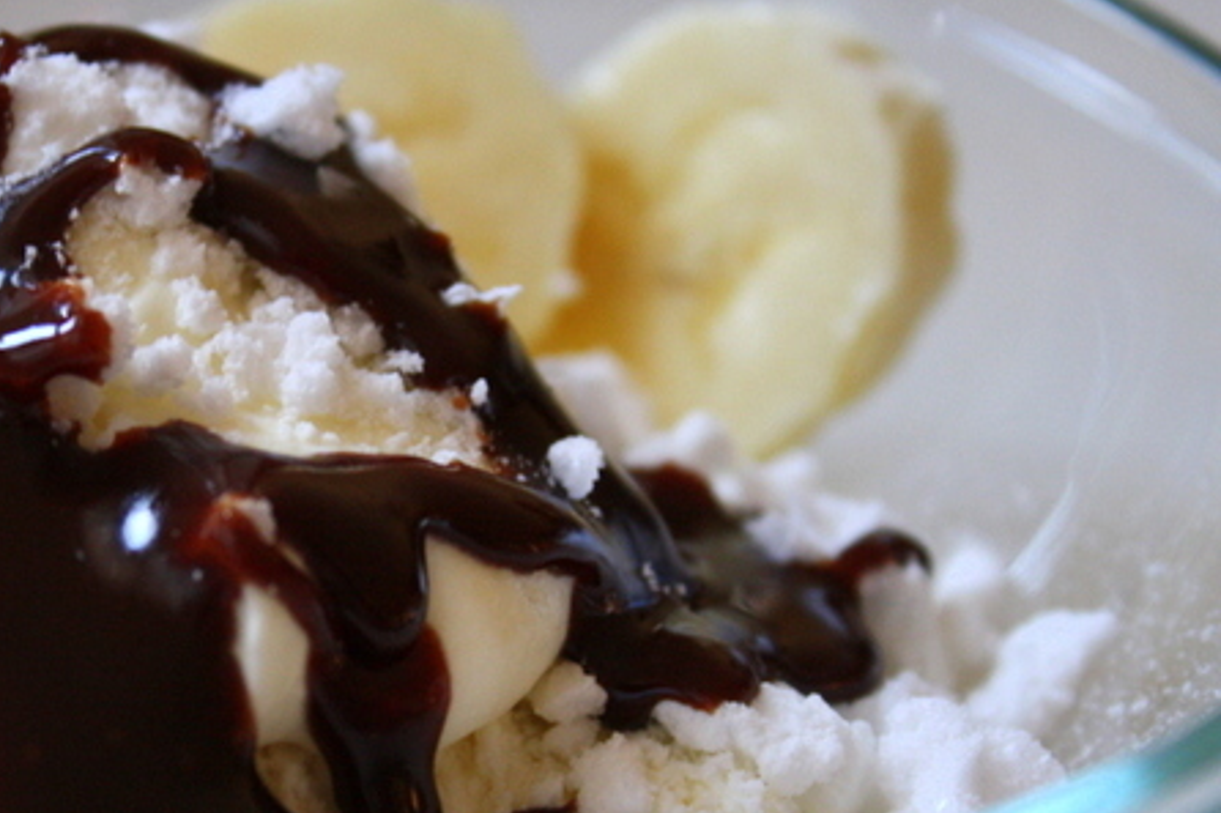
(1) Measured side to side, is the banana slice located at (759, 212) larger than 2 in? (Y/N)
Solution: N
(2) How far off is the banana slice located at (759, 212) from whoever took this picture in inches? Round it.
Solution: 8
